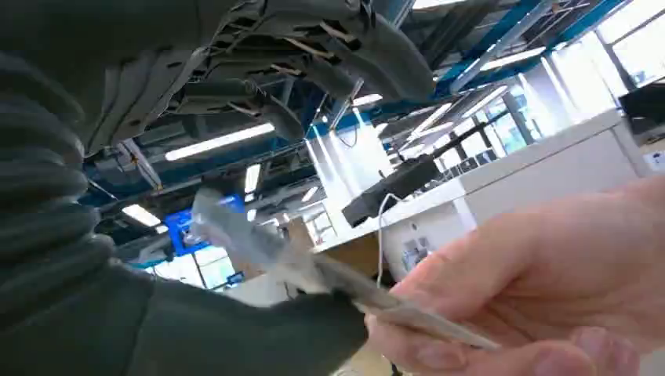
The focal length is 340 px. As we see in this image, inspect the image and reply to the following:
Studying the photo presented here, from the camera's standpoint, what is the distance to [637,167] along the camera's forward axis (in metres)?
0.290
